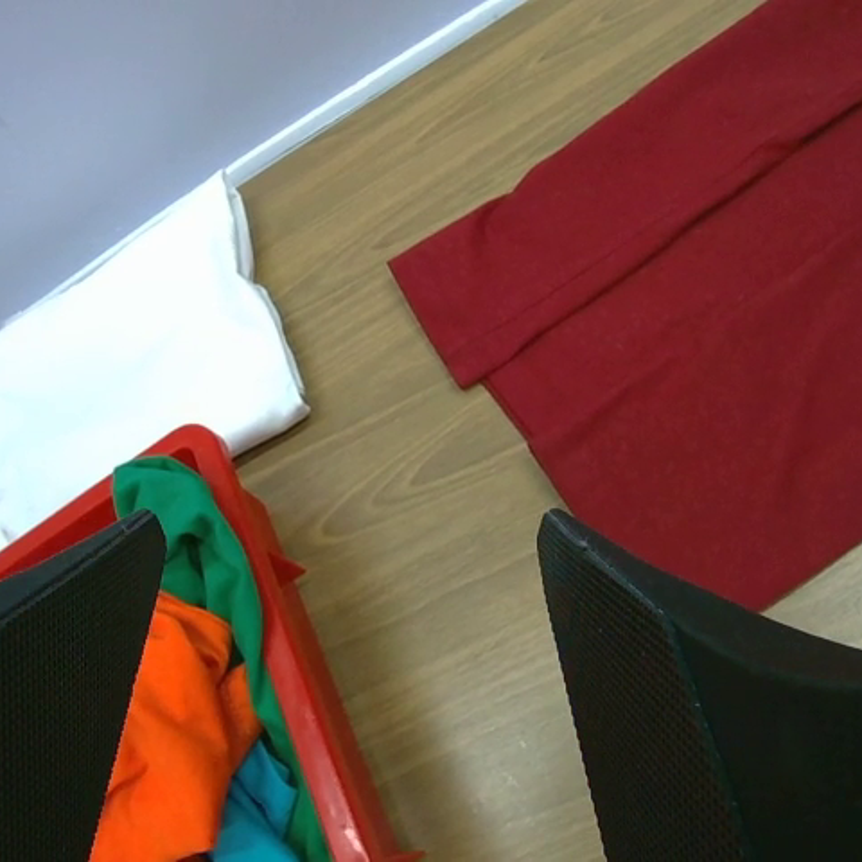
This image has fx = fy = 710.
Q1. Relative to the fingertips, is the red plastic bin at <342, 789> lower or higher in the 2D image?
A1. lower

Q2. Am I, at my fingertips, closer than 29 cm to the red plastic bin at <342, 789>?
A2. yes

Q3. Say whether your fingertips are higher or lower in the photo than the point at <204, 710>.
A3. higher

